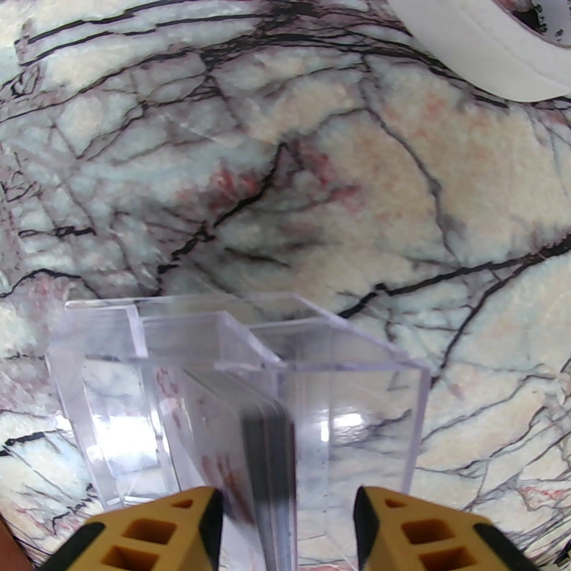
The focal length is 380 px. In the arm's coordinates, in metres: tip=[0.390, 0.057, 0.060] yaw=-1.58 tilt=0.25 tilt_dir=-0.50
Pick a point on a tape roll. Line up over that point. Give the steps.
Tape roll: at (521, 50)
Where the gripper would land: (301, 474)
Offset right in the picture ≈ 0.085 m
Offset up in the picture ≈ 0.129 m
Picture right, in the arm's axes = (cos(yaw), sin(yaw)) = (cos(-1.58), sin(-1.58)) = (-0.009, -1.000)
Picture up, in the arm's axes = (-sin(yaw), cos(yaw)) = (1.000, -0.009)
Move = offset right * picture right + offset up * picture up = 0.085 * (-0.009, -1.000) + 0.129 * (1.000, -0.009) = (0.128, -0.086) m
New position = tip + move = (0.390, 0.057) + (0.128, -0.086) = (0.518, -0.029) m
Length of the move = sqrt(0.128^2 + (-0.086)^2) = 0.154 m
Lined up to begin with (within 0.02 m)? 0.154 >= 0.02, so no
